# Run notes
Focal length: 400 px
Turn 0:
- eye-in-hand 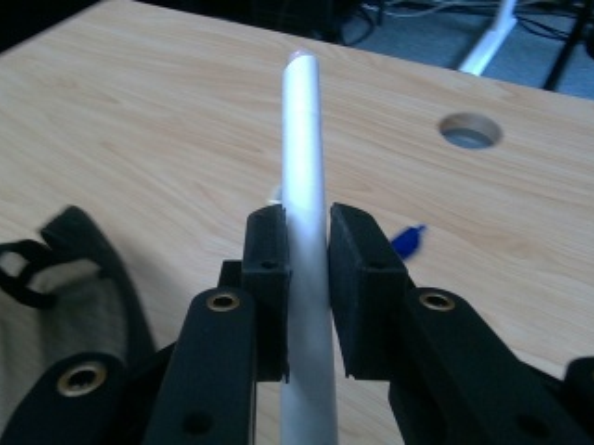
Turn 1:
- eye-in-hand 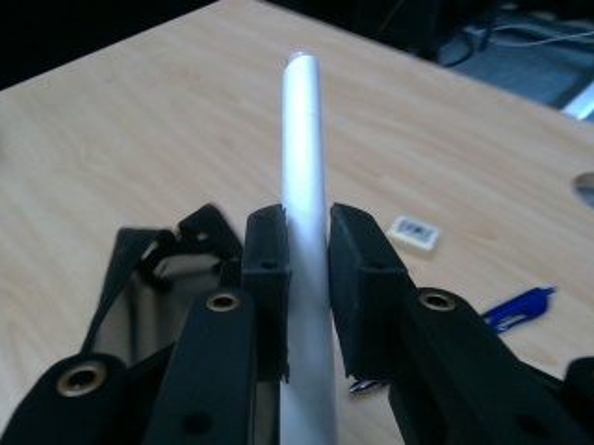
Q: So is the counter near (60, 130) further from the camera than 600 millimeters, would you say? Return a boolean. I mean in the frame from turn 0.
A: false
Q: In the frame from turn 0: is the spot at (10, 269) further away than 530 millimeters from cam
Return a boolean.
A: false
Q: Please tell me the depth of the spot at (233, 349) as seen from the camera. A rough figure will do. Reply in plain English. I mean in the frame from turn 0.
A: The camera's distance to the spot at (233, 349) comes out to 60 millimeters.
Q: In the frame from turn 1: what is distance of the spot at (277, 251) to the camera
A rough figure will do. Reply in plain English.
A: The spot at (277, 251) appears at a camera distance of 84 millimeters.
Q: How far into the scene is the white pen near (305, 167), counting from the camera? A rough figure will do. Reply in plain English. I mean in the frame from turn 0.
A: From where the picture was taken, the white pen near (305, 167) is about 114 millimeters away.
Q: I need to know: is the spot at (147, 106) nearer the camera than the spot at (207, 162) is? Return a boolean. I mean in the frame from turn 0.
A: false
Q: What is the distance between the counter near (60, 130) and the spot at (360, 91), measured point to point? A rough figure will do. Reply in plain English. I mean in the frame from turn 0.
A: The estimated distance from the spot at (360, 91) to the counter near (60, 130) is 295 millimeters.
